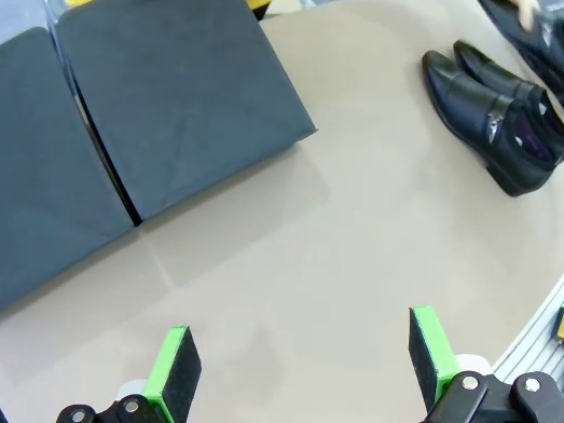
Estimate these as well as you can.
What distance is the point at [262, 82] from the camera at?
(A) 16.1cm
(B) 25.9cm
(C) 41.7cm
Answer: C
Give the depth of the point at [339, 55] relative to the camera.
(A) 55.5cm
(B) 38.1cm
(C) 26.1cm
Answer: A
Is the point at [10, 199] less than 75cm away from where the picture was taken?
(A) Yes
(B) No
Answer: A
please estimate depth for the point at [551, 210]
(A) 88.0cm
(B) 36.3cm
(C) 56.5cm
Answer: C
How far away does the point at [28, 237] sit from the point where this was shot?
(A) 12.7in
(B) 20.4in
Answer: A
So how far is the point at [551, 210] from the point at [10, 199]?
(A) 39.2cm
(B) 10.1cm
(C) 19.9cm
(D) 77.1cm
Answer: D
